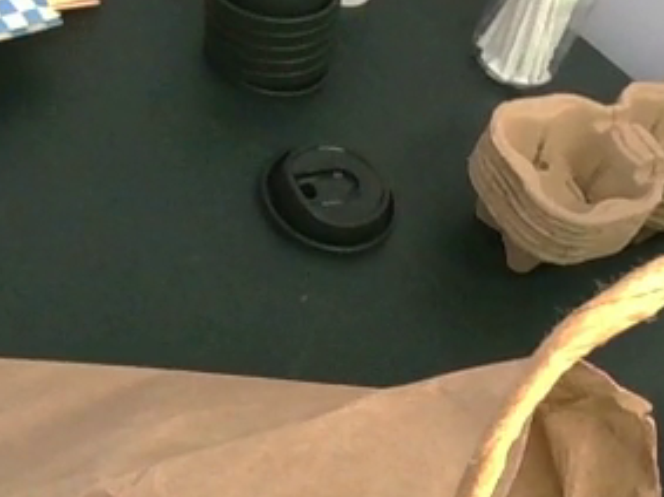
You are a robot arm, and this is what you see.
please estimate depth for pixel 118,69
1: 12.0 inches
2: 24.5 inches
2
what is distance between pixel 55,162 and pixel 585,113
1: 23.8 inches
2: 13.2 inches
2
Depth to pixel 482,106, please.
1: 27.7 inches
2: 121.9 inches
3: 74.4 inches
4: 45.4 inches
1
